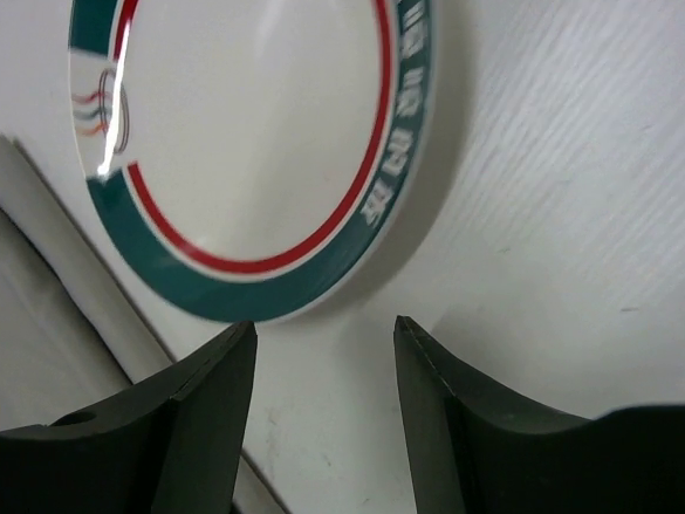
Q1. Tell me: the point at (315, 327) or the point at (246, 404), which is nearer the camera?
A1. the point at (246, 404)

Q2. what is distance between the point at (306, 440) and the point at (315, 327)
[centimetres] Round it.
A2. 6 cm

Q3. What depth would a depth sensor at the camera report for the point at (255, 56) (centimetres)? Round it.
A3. 19 cm

